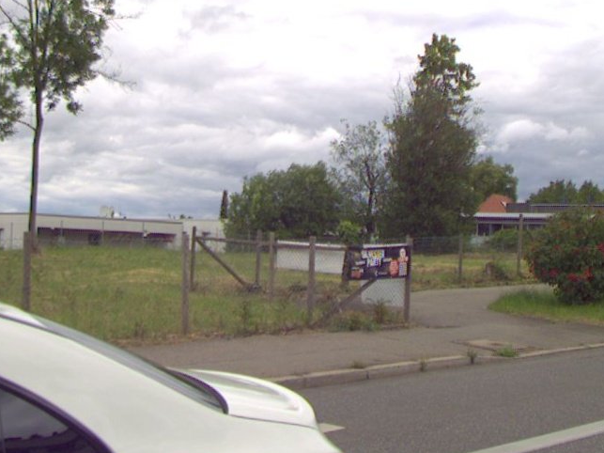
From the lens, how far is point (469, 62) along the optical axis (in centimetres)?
6602

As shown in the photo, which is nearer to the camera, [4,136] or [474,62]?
[4,136]

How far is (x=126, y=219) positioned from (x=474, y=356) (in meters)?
54.1

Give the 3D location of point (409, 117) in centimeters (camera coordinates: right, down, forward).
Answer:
(668, -662, 5983)

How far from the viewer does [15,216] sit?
59.1 meters

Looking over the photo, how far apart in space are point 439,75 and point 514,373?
176 feet

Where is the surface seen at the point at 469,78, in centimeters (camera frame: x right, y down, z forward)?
(1155, -994, 6642)

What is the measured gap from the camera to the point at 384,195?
60.2 metres

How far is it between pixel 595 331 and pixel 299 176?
41244 millimetres

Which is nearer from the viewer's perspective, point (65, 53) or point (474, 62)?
point (65, 53)

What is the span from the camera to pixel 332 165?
62677 millimetres

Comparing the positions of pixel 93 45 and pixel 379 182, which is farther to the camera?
pixel 379 182

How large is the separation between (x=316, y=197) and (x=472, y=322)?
4142 centimetres

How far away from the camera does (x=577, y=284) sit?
1821 cm

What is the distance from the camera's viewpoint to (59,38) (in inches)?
1222

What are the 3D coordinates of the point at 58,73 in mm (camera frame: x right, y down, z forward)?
(-8251, -4970, 31022)

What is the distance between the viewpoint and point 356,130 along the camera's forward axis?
60.6 meters

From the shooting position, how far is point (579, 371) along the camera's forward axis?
430 inches

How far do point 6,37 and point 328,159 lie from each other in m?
23.8

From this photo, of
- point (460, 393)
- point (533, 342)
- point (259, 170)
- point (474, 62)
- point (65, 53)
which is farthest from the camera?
point (474, 62)

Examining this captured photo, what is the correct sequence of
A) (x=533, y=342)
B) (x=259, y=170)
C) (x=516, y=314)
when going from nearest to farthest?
1. (x=533, y=342)
2. (x=516, y=314)
3. (x=259, y=170)

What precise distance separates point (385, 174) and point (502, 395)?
169 feet

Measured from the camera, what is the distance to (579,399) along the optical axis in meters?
9.01
